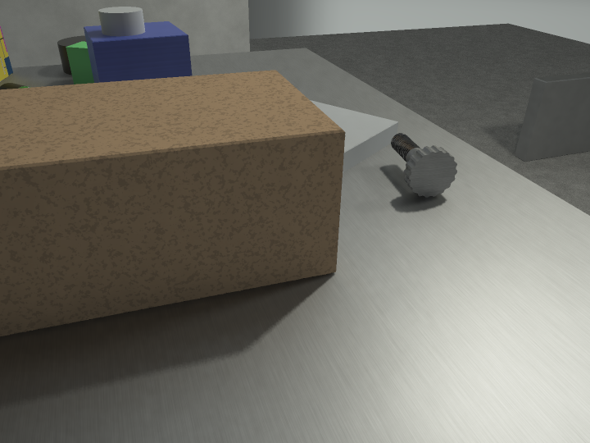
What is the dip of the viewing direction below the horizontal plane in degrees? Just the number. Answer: 31
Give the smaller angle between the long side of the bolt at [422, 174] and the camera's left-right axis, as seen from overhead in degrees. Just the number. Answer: 78
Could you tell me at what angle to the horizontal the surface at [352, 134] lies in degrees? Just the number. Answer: 0
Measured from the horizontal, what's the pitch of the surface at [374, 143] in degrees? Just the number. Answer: 90
